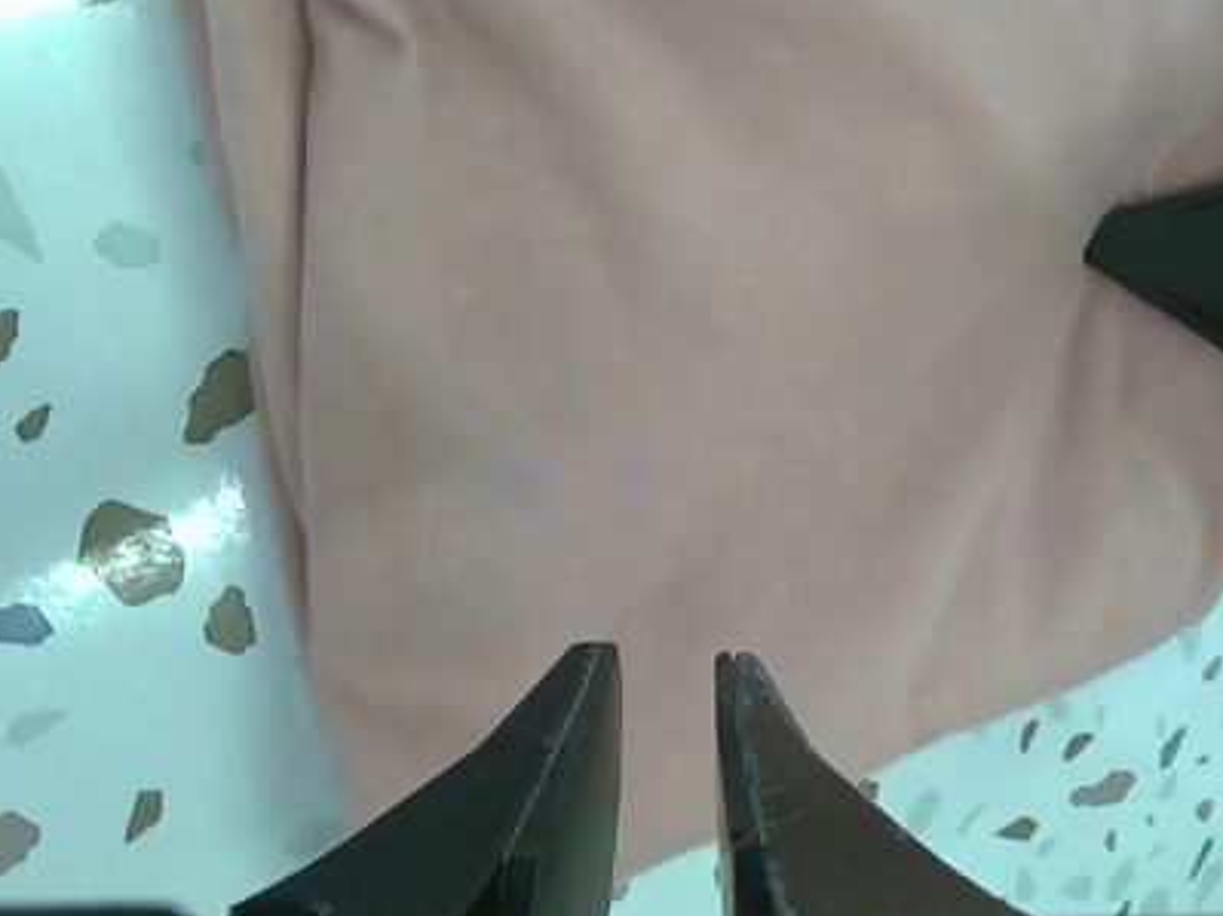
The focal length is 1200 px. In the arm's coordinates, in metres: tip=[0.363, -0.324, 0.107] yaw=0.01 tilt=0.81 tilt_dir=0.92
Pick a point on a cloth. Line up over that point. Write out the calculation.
Cloth: at (688, 90)
Spot straight below the gripper: (454, 529)
Offset right in the image ≈ 0.047 m
Offset up in the image ≈ 0.075 m
Image right, in the arm's axes = (cos(yaw), sin(yaw)) = (cos(0.01), sin(0.01)) = (1.000, 0.010)
Image up, in the arm's axes = (-sin(yaw), cos(yaw)) = (-0.010, 1.000)
Move = offset right · image right + offset up · image up = 0.047 · (1.000, 0.010) + 0.075 · (-0.010, 1.000) = (0.046, 0.075) m
New position = tip + move = (0.363, -0.324) + (0.046, 0.075) = (0.409, -0.249) m
Length of the move = √(0.046² + 0.075²) = 0.088 m
Lined up before the move (within 0.02 m)? 0.088 ≥ 0.02, so no
